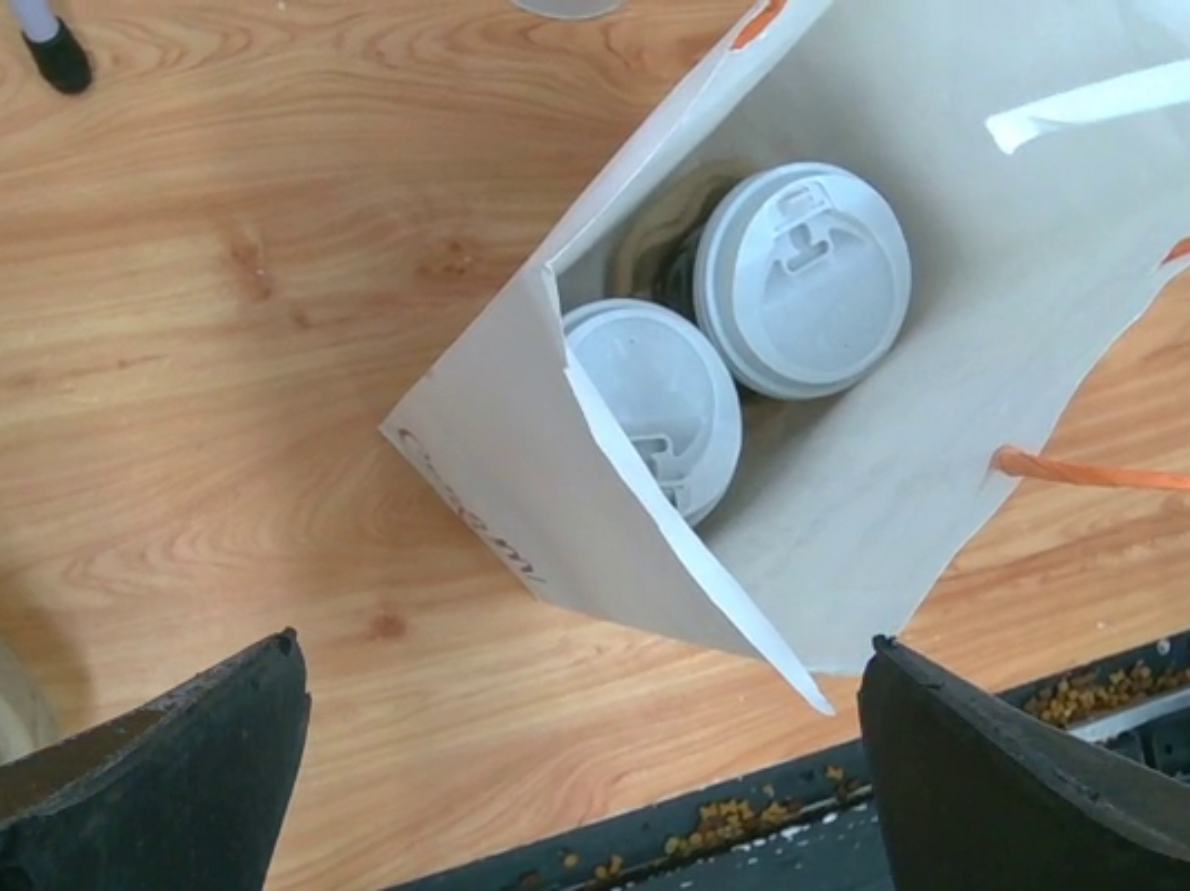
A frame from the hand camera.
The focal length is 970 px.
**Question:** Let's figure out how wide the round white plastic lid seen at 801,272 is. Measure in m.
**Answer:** 0.085 meters

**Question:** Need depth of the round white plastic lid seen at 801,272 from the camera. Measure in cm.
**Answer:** 36.6 centimeters

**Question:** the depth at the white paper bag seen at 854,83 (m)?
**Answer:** 0.361 meters

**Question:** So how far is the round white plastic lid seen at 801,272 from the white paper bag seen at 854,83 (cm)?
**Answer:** 7.3 centimeters

